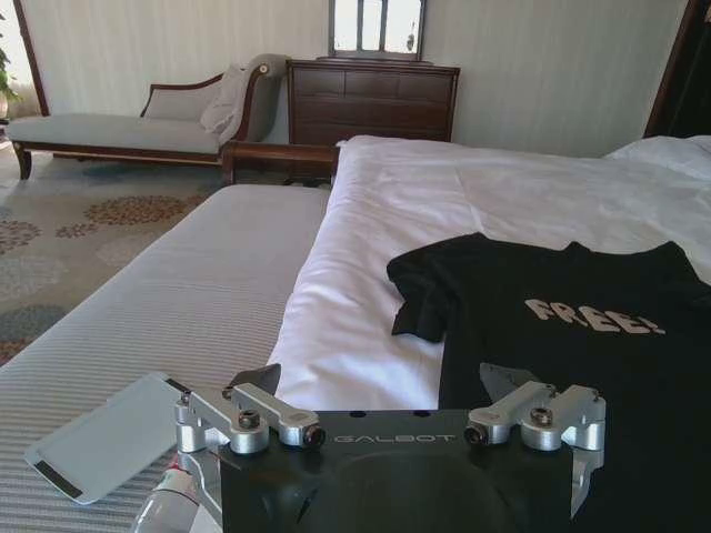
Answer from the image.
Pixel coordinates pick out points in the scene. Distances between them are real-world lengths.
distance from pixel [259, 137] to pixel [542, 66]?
~2.18 m.
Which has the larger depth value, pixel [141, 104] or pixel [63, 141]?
Pixel [141, 104].
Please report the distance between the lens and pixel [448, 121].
~3.03 m.
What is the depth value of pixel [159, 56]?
~3.41 m.
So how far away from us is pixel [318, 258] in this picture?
~0.74 m.
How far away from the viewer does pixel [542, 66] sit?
~3.27 m.
